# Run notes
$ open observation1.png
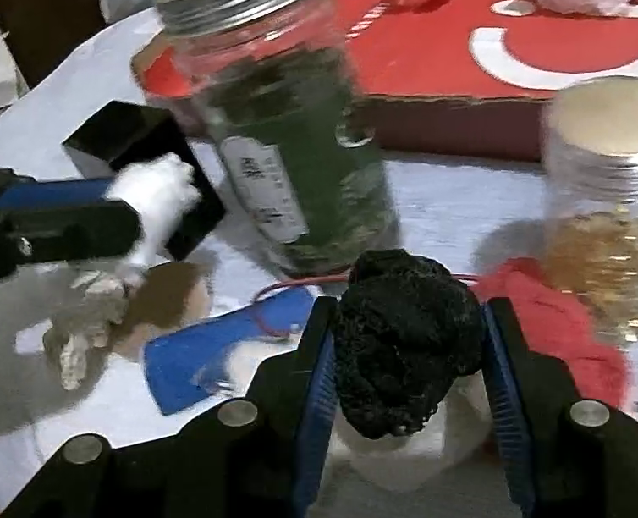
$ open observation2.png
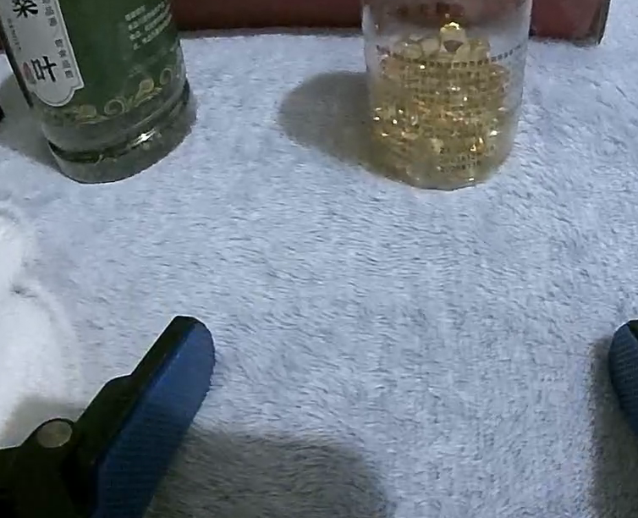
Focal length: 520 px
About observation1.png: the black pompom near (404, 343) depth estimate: 10.3 cm
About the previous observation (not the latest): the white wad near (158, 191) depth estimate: 17.5 cm
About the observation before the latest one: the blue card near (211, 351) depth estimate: 19.0 cm
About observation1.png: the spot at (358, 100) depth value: 17.0 cm
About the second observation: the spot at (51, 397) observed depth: 11.7 cm
